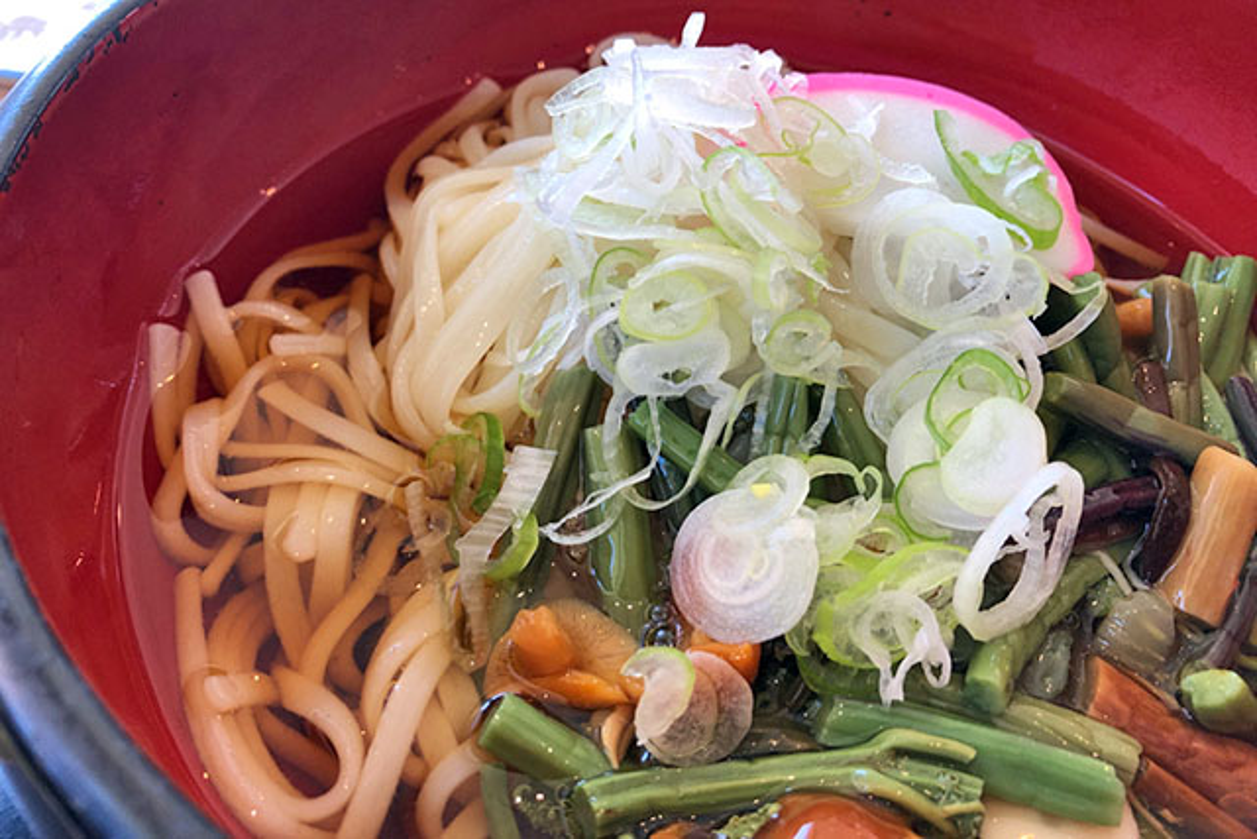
Q1. Depth to the sliced green onion seen at (888, 576), please.
A: 0.074 metres
B: 0.044 metres
C: 0.214 metres
D: 0.126 metres
A1. C: 0.214 metres

Q2. Depth estimate for the green vegetable stalk seen at (1010, 720), please.
A: 0.470 metres
B: 0.214 metres
A2. B: 0.214 metres

Q3. Any idea how far the sliced green onion seen at (888, 576) is from the mountain vegetable seen at (992, 759)?
A: 0.027 metres
B: 0.041 metres
C: 0.061 metres
A3. A: 0.027 metres

Q4. Which one's further back, point (1161, 77) or point (598, 533)?
A: point (598, 533)
B: point (1161, 77)
A4. B: point (1161, 77)

Q5. Tell me how far it is between the green vegetable stalk seen at (1010, 720) and point (1210, 59).
A: 0.259 metres
B: 0.128 metres
A5. B: 0.128 metres

Q6. Which is closer to the camera if you compare the mountain vegetable seen at (992, 759) and point (513, 246)?
A: the mountain vegetable seen at (992, 759)
B: point (513, 246)
A6. A: the mountain vegetable seen at (992, 759)

